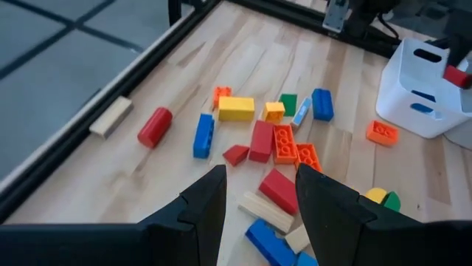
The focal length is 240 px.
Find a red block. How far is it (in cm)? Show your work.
Location: (277, 187)
Edge pixels: (275, 202), (292, 181)
Size in the image = sqrt((292 - 275)^2 + (202 - 181)^2) = 27 px
Real size: about 3.8 cm
Distance = focal length * real size / size in the image = 240 * 3.8 / 27 = 33.8 cm
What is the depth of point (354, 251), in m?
0.061
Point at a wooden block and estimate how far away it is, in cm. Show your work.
Location: (105, 124)
Edge pixels: (96, 134), (130, 100)
Size in the image = sqrt((130 - 96)^2 + (134 - 100)^2) = 48 px
Real size: about 7.7 cm
Distance = focal length * real size / size in the image = 240 * 7.7 / 48 = 38.5 cm
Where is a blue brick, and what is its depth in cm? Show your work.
Location: (203, 135)
Edge pixels: (199, 157), (208, 114)
Size in the image = sqrt((208 - 199)^2 + (157 - 114)^2) = 44 px
Real size: about 7.0 cm
Distance = focal length * real size / size in the image = 240 * 7.0 / 44 = 38.2 cm
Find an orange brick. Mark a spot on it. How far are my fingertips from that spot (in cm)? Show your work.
Where the fingertips would meet: pixel (260, 177), depth: about 11.0 cm
Orange brick: pixel (285, 148), depth: about 38.7 cm
Ahead = object depth - fingertip depth = 38.7 - 11.0 = 27.7 cm
Right of the fingertips: about 6.7 cm
Down from the fingertips: about 0.3 cm
Distance = sqrt(ahead^2 + right^2 + down^2) = sqrt(27.7^2 + 6.7^2 + 0.3^2) = 28.5 cm
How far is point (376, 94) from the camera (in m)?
0.525
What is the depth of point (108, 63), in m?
1.679
